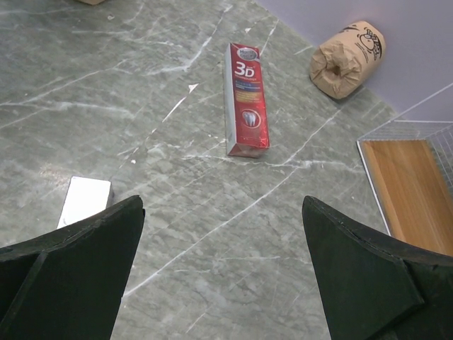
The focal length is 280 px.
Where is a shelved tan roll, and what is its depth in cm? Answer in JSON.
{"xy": [345, 60], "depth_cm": 47.9}
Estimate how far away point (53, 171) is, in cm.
34.2
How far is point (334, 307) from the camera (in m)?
0.103
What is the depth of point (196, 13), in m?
0.522
